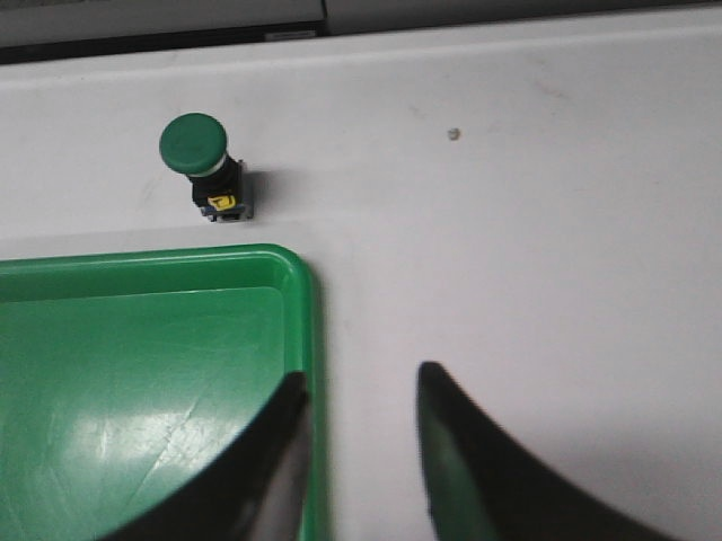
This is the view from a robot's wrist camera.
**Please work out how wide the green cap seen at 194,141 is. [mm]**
The green cap seen at 194,141: about 36 millimetres.

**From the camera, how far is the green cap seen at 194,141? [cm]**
Maybe 31.1 centimetres.

